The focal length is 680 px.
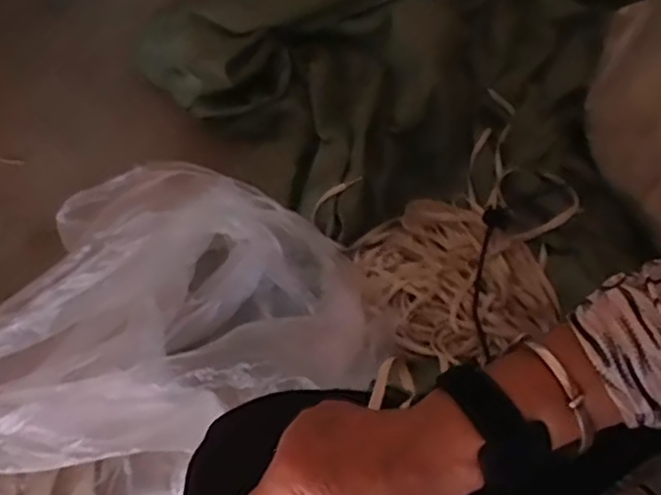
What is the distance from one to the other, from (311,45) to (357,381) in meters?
0.547

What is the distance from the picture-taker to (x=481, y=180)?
0.927 m

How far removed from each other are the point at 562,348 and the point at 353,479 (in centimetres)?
12.2

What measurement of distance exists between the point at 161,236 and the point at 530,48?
0.645 meters

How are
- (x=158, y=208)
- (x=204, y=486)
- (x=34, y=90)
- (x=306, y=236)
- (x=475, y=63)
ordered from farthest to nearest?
1. (x=34, y=90)
2. (x=475, y=63)
3. (x=306, y=236)
4. (x=158, y=208)
5. (x=204, y=486)

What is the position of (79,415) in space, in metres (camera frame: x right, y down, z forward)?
(-0.212, 0.142, 0.571)

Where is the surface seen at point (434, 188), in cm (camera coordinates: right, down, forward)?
(14.0, -8.0, 91.6)

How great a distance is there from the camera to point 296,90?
990 millimetres

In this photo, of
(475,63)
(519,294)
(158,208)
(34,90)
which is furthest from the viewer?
(34,90)

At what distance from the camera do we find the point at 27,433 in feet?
1.911

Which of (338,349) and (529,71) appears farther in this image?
(529,71)

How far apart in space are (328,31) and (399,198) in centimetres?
27.8

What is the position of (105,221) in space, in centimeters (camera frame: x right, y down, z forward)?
(-21.7, -2.5, 65.0)

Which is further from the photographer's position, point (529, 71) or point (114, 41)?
point (114, 41)

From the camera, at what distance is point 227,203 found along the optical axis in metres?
0.669

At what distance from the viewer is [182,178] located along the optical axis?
65.5 cm

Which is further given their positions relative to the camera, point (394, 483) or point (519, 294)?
point (519, 294)

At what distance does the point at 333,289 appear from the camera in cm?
70.3

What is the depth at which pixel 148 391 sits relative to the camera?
0.579m

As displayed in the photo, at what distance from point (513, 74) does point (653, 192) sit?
293 millimetres

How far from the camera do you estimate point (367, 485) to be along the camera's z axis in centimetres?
31.7

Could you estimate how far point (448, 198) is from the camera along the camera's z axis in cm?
91.9

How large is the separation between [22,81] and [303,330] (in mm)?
760
